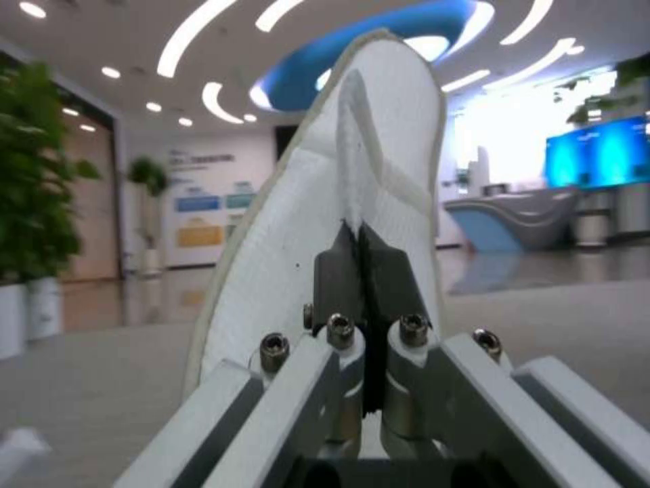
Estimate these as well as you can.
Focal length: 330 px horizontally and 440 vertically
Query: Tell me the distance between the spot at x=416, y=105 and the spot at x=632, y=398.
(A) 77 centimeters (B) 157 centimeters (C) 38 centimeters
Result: B
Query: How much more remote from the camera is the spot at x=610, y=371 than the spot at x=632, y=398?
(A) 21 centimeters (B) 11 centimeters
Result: A
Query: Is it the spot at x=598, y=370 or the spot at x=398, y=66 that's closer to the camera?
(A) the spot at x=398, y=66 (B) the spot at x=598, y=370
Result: A
